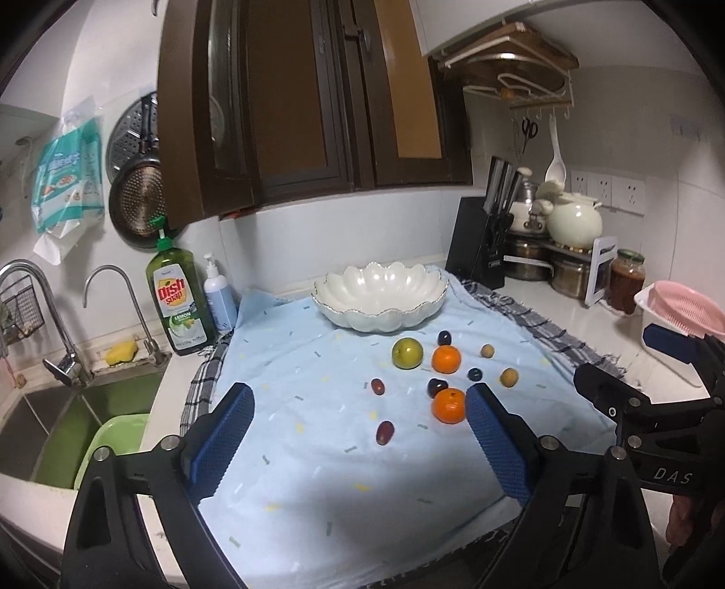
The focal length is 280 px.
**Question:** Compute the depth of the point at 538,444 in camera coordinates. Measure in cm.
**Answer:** Approx. 6.5 centimetres

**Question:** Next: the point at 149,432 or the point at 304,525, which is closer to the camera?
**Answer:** The point at 304,525

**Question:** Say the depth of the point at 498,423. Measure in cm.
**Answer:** Approx. 8.0 centimetres

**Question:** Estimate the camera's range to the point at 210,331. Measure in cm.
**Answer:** Approx. 55.4 centimetres

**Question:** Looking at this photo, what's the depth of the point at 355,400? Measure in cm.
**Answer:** Approx. 37.1 centimetres

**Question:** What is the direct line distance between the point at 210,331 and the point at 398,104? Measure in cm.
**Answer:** Approx. 80.0 centimetres

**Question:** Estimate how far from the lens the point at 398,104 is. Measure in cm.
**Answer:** Approx. 65.9 centimetres

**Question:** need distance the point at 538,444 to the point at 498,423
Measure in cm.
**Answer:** Approx. 1.8 centimetres

